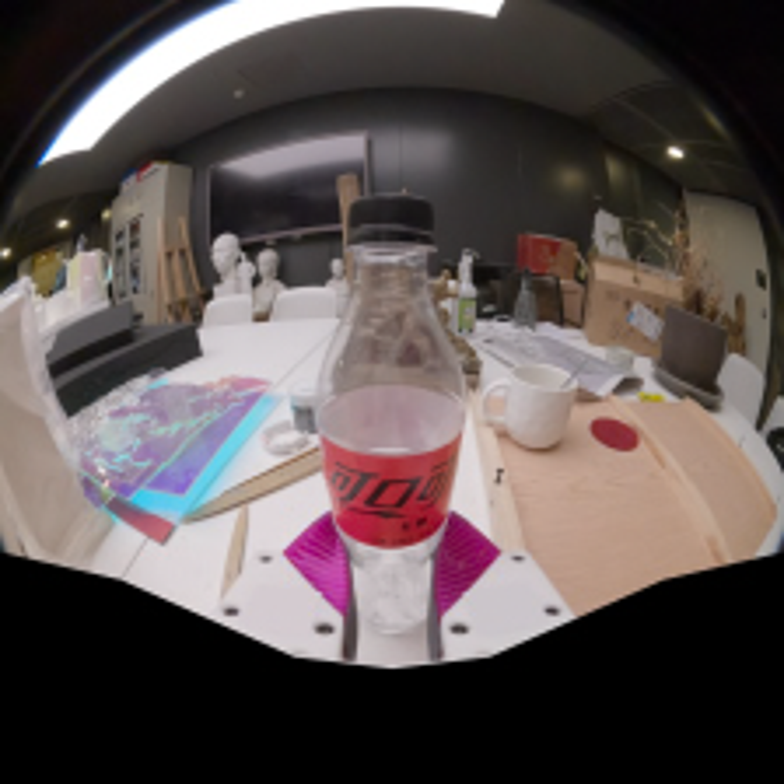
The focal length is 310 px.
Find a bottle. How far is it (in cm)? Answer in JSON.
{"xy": [390, 411], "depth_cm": 7.6}
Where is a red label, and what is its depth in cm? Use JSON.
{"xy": [376, 498], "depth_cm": 8.6}
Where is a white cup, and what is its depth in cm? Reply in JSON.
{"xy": [537, 411], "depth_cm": 32.1}
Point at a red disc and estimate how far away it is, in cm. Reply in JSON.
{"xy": [614, 435], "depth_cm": 36.4}
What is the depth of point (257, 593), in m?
0.069
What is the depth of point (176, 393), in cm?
44.5
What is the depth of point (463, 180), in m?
1.965
